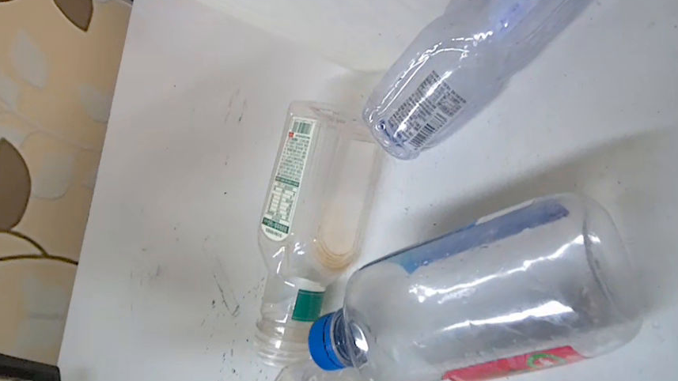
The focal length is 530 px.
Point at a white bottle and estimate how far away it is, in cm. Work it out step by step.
Position in the image: (327, 164)
Edge pixels: (259, 224), (360, 249)
Apparent span = √((360 − 259)² + (249 − 224)²) = 104 px
Physical span ≈ 7.3 cm
Distance from the camera = focal length × physical span / apparent span = 530 × 7.3 / 104 = 37.2 cm
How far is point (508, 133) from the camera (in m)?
0.32
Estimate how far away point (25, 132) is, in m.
0.72
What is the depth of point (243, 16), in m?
0.33
